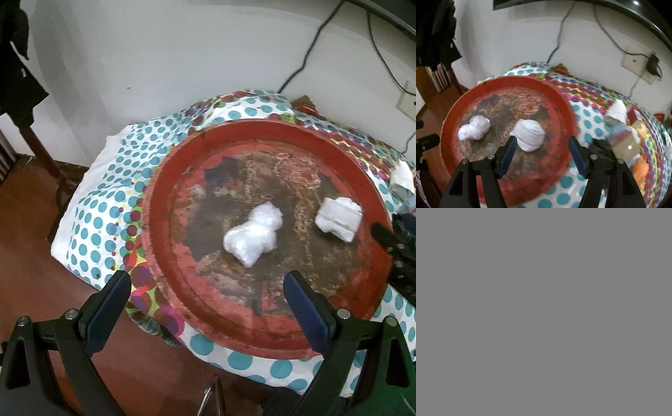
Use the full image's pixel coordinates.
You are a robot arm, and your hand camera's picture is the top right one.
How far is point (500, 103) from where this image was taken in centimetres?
25.7

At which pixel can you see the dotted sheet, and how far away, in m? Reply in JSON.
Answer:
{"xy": [590, 121], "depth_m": 0.223}

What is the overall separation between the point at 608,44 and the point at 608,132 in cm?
28.7

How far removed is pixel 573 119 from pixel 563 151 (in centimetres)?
6.5

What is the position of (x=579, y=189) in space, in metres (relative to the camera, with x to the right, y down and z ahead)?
(0.066, 0.139, 0.123)

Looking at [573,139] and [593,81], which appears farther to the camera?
[593,81]

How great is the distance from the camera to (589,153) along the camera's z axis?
0.250ft

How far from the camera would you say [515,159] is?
16.1 centimetres

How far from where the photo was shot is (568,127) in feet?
0.637

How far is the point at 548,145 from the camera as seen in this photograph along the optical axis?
18.3cm

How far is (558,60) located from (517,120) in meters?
0.299

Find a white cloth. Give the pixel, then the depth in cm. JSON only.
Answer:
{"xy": [618, 110], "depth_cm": 19.0}

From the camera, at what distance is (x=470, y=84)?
1027mm

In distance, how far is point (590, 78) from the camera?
34.9 cm

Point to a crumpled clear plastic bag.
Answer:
[474,128]

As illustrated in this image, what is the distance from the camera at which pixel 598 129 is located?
20.7 centimetres

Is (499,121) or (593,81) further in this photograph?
(593,81)

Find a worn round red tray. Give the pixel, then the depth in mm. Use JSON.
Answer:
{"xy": [560, 102], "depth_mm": 232}

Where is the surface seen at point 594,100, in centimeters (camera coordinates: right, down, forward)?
(16.3, -3.0, 27.5)

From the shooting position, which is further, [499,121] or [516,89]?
[516,89]

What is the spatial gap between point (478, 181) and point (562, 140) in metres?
0.192
